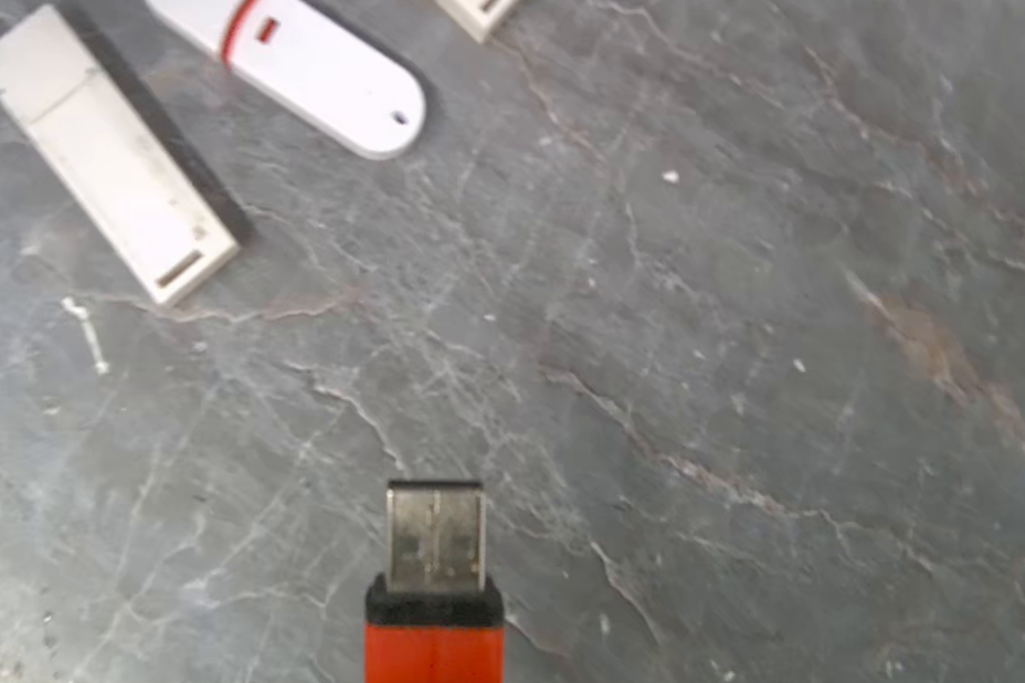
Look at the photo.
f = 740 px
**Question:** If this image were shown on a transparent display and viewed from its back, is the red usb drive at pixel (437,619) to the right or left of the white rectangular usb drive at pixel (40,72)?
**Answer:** Left

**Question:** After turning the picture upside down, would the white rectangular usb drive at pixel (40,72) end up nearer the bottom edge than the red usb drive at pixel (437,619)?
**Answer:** Yes

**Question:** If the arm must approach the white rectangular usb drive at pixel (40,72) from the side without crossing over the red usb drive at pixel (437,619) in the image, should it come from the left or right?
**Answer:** Left

